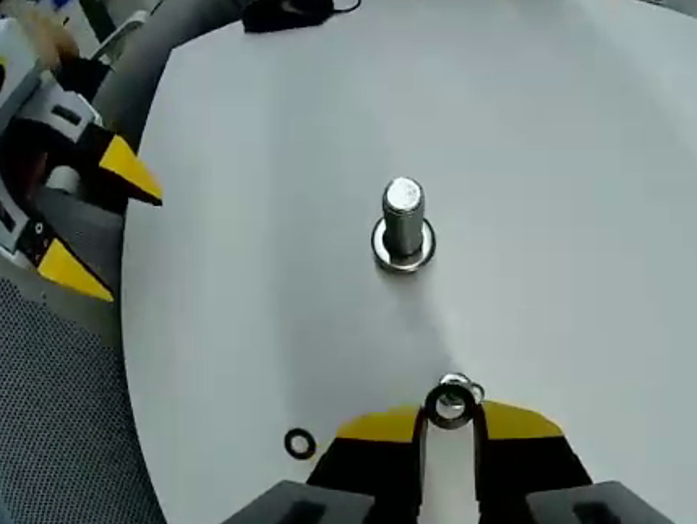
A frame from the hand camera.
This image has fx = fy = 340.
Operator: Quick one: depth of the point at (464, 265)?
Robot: 19.9 centimetres
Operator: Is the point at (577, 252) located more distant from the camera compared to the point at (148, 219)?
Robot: no
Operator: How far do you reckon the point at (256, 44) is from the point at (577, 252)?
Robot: 37.5 centimetres
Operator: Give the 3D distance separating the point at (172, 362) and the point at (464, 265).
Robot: 20.8 centimetres
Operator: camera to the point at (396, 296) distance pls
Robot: 20.0 centimetres
